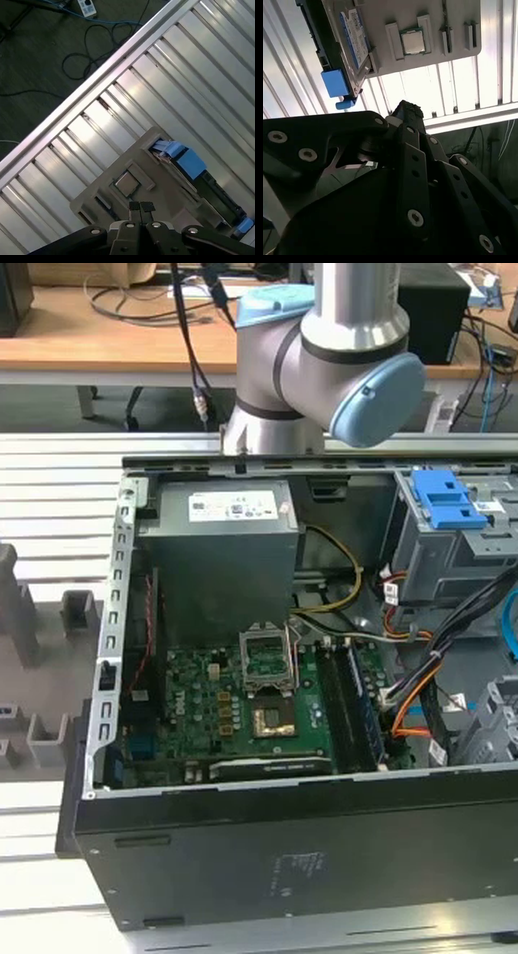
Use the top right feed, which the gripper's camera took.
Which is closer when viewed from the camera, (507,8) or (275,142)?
(275,142)

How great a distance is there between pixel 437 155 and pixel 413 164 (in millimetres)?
30

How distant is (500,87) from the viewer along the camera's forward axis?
364 mm

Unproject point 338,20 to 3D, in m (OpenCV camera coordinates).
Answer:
(-0.049, -0.101, 0.198)

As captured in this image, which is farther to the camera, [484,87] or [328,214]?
[484,87]

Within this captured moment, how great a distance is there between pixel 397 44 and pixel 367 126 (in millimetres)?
252

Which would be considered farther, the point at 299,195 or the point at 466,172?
the point at 466,172

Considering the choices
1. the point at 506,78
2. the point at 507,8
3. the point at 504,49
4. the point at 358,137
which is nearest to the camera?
the point at 358,137

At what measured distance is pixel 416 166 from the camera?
0.088 m

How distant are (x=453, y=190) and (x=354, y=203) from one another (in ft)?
0.129

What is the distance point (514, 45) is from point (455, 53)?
95 millimetres

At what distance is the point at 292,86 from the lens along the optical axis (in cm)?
38.5

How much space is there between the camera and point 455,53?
12.89 inches

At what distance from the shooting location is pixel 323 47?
0.632ft

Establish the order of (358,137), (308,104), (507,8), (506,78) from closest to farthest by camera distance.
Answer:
(358,137) → (507,8) → (506,78) → (308,104)

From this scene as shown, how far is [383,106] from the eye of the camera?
0.395 m

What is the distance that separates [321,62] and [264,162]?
0.500ft

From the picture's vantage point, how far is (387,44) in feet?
1.068

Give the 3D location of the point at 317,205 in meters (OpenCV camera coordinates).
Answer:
(-0.022, 0.023, 0.063)

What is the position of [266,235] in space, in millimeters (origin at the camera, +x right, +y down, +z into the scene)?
(-1154, 1006, 1975)

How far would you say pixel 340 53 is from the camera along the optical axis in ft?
0.639

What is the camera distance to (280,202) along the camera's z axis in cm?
6.5

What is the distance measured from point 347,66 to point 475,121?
0.286 metres
